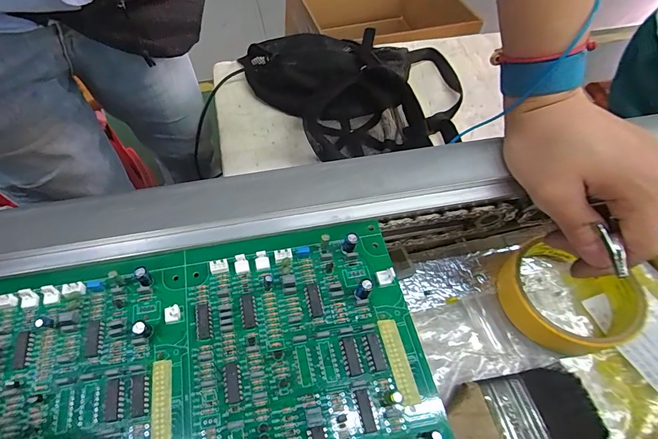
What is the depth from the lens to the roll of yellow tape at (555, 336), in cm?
28.4
